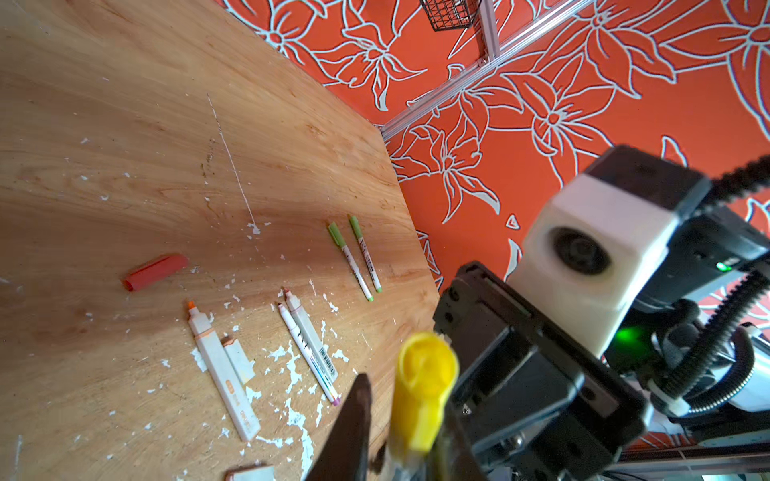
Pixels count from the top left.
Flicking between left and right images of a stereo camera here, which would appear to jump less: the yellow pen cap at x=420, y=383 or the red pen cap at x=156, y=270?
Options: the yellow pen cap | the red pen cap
the red pen cap
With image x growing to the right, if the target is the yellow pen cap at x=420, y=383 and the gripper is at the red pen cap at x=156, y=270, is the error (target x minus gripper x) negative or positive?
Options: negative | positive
positive
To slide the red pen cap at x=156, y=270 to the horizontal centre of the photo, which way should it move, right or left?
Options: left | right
right
